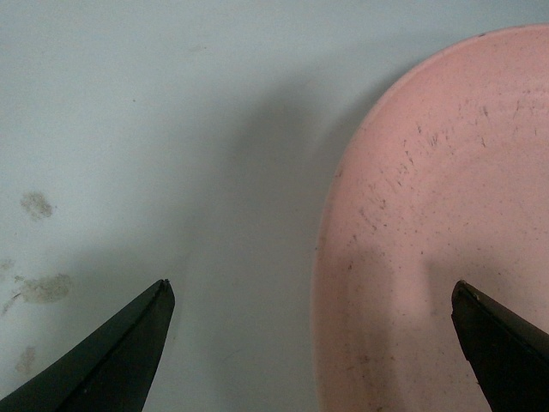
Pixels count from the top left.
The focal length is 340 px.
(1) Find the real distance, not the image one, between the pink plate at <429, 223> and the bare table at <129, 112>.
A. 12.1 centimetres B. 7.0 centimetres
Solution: A
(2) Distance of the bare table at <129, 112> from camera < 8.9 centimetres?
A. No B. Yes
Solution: A
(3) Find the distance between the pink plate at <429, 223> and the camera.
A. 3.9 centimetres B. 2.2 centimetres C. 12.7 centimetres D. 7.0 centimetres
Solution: C
